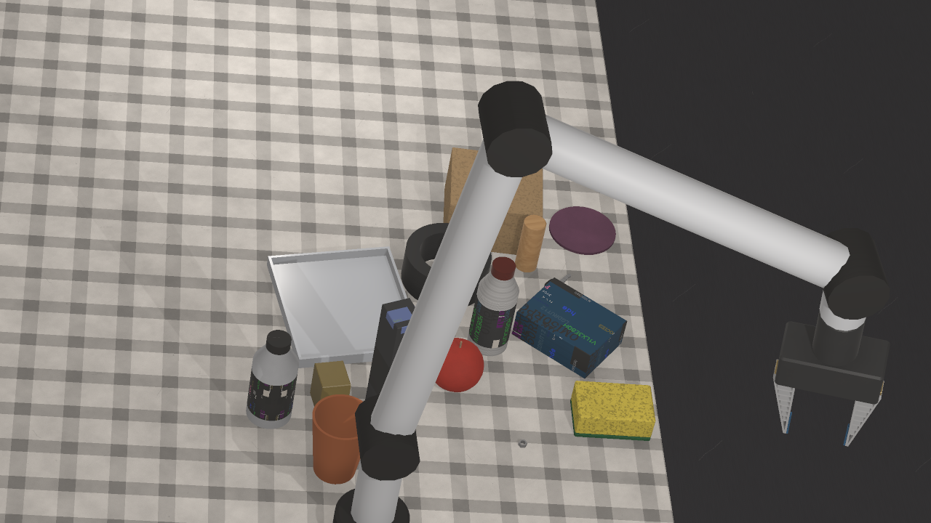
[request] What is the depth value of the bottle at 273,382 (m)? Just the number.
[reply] 3.22
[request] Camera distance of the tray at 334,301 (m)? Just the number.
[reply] 3.45
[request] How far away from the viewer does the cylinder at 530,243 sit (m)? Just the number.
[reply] 3.51
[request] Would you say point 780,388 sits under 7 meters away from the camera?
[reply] Yes
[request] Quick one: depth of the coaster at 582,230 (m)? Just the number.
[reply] 3.62
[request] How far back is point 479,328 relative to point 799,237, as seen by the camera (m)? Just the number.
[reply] 0.54
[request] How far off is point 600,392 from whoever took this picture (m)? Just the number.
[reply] 3.35
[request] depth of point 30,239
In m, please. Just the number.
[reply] 3.45
